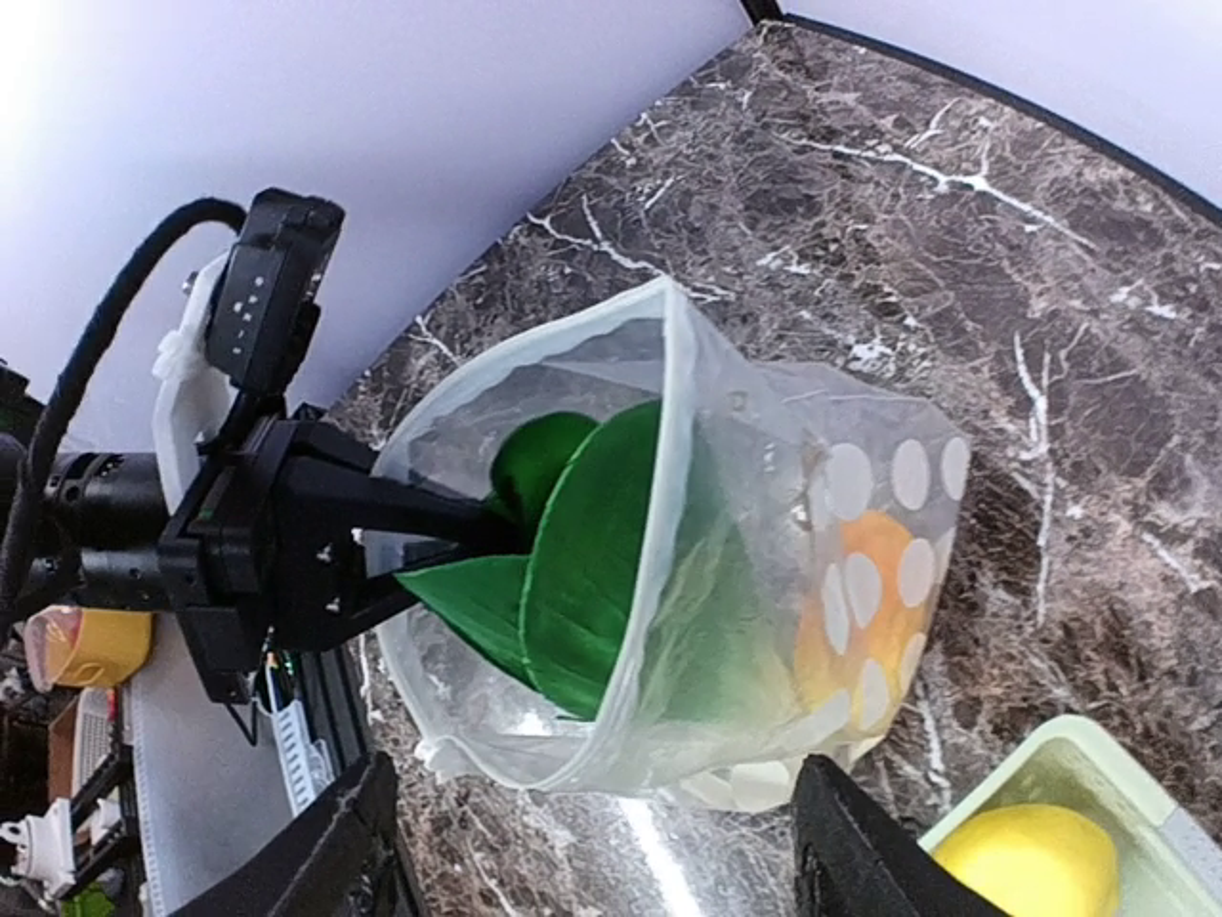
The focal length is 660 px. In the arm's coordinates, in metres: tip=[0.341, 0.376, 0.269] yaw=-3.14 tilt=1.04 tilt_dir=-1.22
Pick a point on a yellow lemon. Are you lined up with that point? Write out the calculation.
Yellow lemon: pixel (1041, 860)
Spot straight below the gripper: (859, 771)
Gap right in the picture ≈ 0.083 m
Gap up in the picture ≈ -0.050 m
Picture right, in the arm's axes = (cos(yaw), sin(yaw)) = (cos(-3.14), sin(-3.14)) = (-1.000, -0.002)
Picture up, in the arm's axes = (-sin(yaw), cos(yaw)) = (0.002, -1.000)
Move = gap right · picture right + gap up · picture up = 0.083 · (-1.000, -0.002) + (-0.050) · (0.002, -1.000) = (-0.083, 0.050) m
Target = tip + move = (0.341, 0.376) + (-0.083, 0.050) = (0.258, 0.426) m
Length of the move = √((-0.083)² + 0.050²) = 0.097 m
Lined up (within 0.02 m)? 0.097 ≥ 0.02, so no
